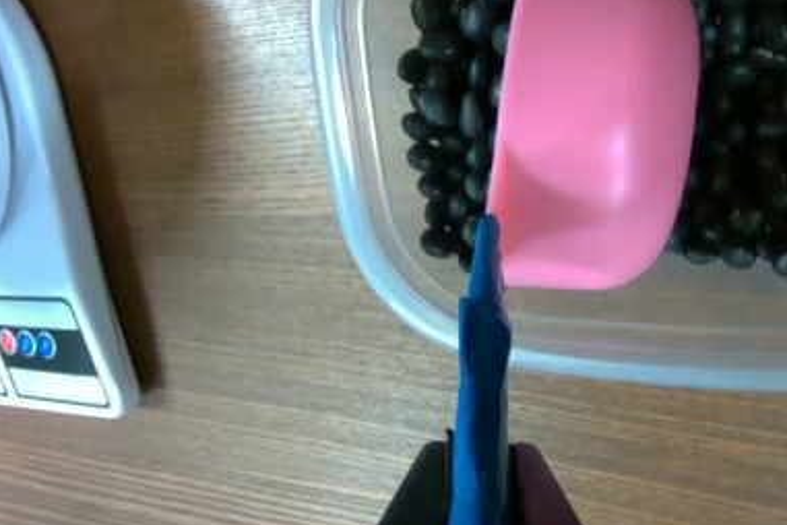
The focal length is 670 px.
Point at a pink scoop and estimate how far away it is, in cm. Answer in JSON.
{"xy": [600, 83], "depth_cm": 13.2}
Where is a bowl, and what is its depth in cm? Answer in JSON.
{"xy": [713, 325], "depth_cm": 20.6}
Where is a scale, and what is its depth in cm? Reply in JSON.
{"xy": [3, 321], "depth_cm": 30.4}
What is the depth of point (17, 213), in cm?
27.7
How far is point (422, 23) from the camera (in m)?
0.163
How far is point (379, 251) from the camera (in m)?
0.157
